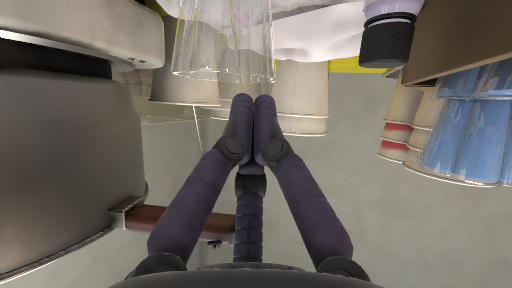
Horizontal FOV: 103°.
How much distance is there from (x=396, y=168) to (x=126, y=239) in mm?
1625

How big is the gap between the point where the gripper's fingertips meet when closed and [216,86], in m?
0.107

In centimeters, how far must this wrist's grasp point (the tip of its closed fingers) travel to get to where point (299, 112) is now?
10.8

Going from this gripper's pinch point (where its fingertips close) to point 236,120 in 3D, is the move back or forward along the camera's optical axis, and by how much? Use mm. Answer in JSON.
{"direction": "back", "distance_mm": 21}

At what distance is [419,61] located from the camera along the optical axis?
5.27 inches

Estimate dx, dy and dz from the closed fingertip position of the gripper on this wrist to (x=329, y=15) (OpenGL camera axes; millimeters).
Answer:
(55, 76, -20)

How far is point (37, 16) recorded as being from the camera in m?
0.095

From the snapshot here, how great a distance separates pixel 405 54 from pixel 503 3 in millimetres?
29

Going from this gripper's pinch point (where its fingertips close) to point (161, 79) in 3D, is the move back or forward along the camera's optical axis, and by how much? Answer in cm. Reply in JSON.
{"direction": "forward", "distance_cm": 6.3}

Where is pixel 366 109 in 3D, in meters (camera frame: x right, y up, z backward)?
(0.679, 0.212, -1.265)

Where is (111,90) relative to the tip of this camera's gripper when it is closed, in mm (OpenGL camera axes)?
(-97, 19, -11)

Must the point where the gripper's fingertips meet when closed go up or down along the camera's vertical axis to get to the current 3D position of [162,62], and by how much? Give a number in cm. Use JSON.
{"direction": "up", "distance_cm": 5.1}

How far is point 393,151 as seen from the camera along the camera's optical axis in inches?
11.05

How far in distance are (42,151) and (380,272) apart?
1.837 m

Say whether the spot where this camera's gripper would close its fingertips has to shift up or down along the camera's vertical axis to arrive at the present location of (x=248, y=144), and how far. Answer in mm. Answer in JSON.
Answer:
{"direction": "down", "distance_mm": 17}

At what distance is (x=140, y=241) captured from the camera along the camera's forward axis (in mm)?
1227

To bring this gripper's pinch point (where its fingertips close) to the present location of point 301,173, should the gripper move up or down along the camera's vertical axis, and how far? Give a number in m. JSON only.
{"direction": "down", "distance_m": 0.029}

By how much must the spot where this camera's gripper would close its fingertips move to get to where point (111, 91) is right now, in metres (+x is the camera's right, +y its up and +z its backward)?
(-0.096, 0.019, -0.011)

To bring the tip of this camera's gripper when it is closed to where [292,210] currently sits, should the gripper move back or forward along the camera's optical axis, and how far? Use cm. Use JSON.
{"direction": "back", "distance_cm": 5.5}

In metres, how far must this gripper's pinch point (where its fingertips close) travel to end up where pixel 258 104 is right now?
0.010
